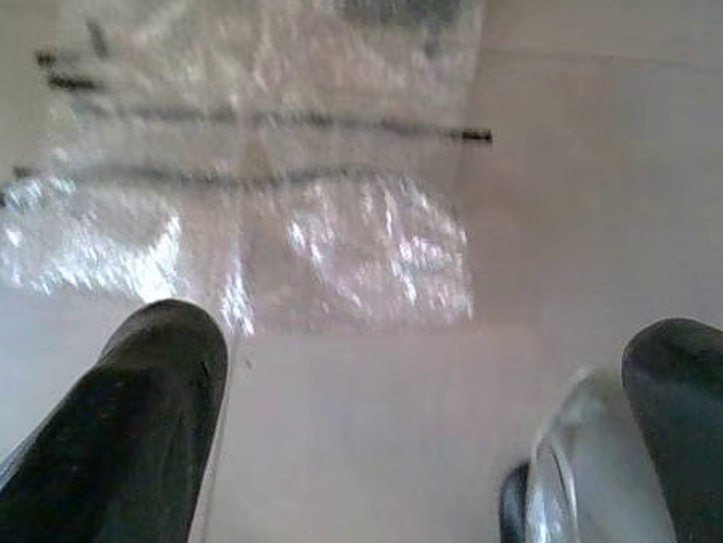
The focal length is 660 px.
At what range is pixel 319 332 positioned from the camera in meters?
0.581

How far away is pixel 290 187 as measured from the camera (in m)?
0.589

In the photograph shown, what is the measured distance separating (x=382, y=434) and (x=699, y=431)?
1.666 ft

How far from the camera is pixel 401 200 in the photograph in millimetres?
580

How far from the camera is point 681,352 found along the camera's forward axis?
86 millimetres

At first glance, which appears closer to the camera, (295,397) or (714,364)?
(714,364)

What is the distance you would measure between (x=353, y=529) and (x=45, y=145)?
0.465 m

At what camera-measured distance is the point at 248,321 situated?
58.8 centimetres

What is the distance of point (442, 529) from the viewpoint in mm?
551

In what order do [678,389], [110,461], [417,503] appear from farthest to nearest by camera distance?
[417,503] → [678,389] → [110,461]

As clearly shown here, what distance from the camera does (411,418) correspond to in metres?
0.566

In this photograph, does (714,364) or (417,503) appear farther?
(417,503)

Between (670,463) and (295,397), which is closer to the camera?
(670,463)

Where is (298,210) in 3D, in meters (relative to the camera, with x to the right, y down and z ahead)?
(-0.055, -0.054, 0.586)

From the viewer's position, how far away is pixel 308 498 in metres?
0.571

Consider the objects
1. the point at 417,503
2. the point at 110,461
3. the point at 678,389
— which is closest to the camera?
the point at 110,461

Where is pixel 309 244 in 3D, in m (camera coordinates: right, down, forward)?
(-0.045, -0.024, 0.583)

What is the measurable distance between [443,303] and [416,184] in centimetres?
10.8

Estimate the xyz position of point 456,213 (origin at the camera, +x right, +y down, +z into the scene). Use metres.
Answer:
(0.085, -0.051, 0.579)

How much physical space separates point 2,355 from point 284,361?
0.273m

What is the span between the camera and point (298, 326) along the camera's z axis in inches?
22.95

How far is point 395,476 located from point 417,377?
0.088 meters

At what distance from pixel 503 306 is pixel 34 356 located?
17.16 inches
